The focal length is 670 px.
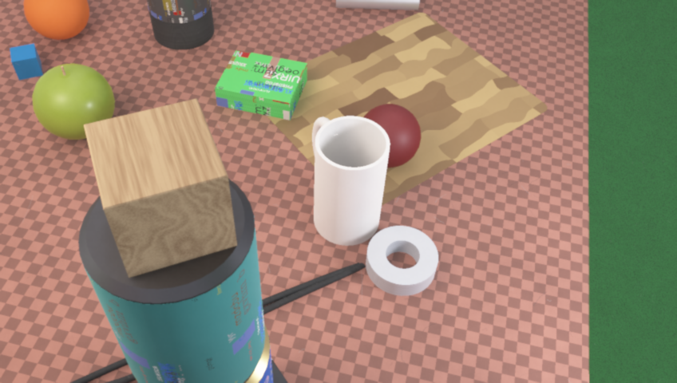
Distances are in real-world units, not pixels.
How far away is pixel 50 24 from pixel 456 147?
495 millimetres

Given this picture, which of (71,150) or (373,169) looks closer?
(373,169)

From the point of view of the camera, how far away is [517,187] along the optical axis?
2.320ft

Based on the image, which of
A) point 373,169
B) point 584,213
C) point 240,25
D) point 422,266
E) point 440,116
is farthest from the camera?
point 240,25

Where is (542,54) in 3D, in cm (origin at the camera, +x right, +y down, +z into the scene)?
(26.0, -17.4, 85.2)

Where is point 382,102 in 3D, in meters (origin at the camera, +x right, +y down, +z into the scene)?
(0.051, -0.104, 0.782)

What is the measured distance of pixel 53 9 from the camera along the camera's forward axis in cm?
78.3

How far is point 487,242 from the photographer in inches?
25.94

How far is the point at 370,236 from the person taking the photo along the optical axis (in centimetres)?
65.4

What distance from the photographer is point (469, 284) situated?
627 millimetres

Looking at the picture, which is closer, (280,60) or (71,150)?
(71,150)

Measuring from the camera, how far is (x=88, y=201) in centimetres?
67.2

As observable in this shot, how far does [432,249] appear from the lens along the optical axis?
628 mm

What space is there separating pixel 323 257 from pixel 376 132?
0.431 feet

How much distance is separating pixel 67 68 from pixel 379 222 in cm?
35.7

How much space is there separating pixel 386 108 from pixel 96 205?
0.429m

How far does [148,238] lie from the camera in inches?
9.93
